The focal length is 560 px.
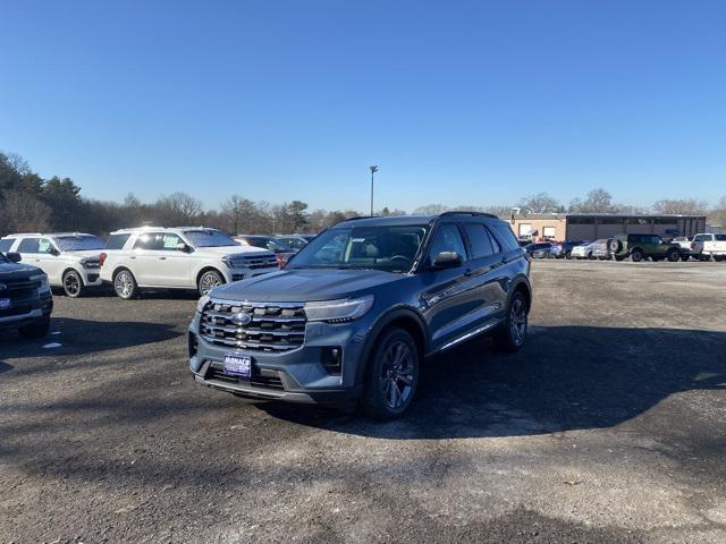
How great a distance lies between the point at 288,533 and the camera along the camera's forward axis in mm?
3148

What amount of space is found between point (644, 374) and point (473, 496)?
3.94m

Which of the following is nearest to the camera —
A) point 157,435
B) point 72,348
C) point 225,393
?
point 157,435

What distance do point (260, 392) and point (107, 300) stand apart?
11.0 meters

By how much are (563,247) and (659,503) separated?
4749 cm

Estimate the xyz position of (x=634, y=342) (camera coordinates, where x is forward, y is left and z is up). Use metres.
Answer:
(8.34, -4.04, -1.05)

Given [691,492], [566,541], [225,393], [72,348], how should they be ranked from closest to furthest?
[566,541]
[691,492]
[225,393]
[72,348]

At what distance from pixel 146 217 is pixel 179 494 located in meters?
74.2

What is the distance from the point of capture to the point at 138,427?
4844 millimetres

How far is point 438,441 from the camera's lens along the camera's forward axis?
445 centimetres

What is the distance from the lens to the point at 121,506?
137 inches

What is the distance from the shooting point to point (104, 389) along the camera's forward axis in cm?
604

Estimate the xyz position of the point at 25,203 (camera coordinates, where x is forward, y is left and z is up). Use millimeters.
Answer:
(50688, 30503, 6203)

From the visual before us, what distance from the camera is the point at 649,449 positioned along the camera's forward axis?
14.1ft

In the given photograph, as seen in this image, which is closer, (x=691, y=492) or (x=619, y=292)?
(x=691, y=492)

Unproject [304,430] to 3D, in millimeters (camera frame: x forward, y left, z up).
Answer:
(4730, 493, -1335)

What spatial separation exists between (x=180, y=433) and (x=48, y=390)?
2.29 meters

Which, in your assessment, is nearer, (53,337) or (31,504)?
(31,504)

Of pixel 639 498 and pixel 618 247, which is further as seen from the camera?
pixel 618 247

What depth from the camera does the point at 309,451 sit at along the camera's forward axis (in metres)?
4.27

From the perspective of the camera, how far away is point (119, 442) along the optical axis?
14.8 ft

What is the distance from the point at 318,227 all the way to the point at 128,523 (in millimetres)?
75222

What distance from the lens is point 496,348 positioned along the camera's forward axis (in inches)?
299
